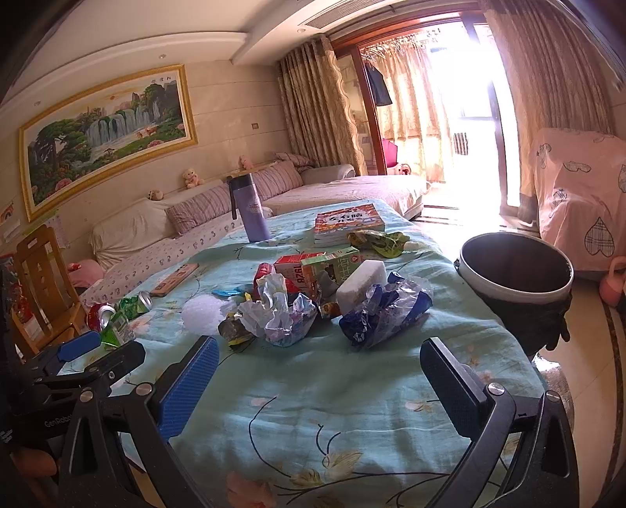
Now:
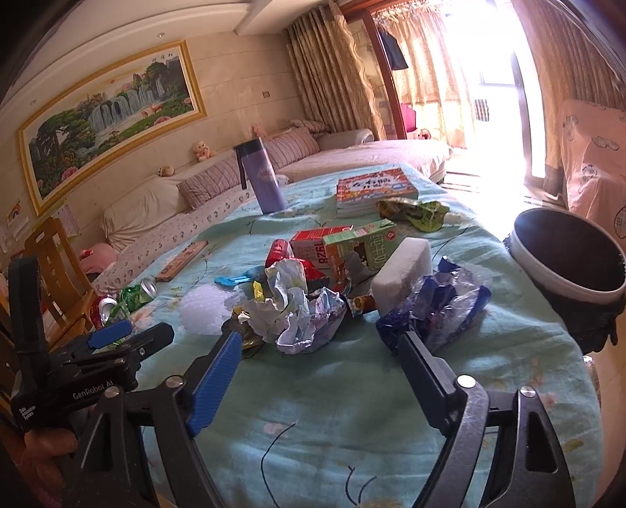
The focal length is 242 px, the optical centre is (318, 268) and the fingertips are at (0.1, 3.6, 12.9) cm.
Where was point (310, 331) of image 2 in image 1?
[289, 323]
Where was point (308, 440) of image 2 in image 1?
[286, 408]
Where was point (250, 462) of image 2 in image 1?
[240, 426]
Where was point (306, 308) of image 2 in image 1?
[287, 308]
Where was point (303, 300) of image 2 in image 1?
[285, 301]
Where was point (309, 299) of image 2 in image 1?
[289, 305]
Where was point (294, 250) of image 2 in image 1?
[277, 271]
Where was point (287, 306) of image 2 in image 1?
[272, 306]
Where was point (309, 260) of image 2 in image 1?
[290, 279]
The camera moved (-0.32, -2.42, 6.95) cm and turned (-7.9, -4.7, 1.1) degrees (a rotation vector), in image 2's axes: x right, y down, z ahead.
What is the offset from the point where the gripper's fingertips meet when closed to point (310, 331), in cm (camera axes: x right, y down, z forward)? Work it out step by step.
Same point in image 1: (289, 323)
Lens distortion: small
Without the rotation = (289, 323) rotated by (7.9, 4.7, -1.1) degrees = (310, 289)
Disparity in y = 289 - 331 = -42 px
Pixels from centre = 289 - 268 = 21 px
Depth = (focal length * move down - pixels from centre * move ahead) / disparity = (242 * (-2.42) - 21 * 6.95) / (-42) = (-585.64 - 145.95) / (-42) = -731.59 / (-42) = 17.4 cm
Right of the camera ≈ -0.6 cm
Down from the camera ≈ 4.7 cm
From the fingertips = (right, down, depth) - fingertips = (-0.6, 4.7, 17.4) - (0.1, 3.6, 12.9) = (-0.7, 1.1, 4.5) cm
Between the fingers? no
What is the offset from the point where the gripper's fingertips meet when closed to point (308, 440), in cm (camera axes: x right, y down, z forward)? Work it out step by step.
Same point in image 1: (286, 408)
Lens distortion: too large to triangulate
Depth by eye ≈ 14.2 cm
Right of the camera ≈ -0.7 cm
Down from the camera ≈ 12.5 cm
From the fingertips = (right, down, depth) - fingertips = (-0.7, 12.5, 14.2) - (0.1, 3.6, 12.9) = (-0.8, 8.9, 1.3) cm
Between the fingers? no
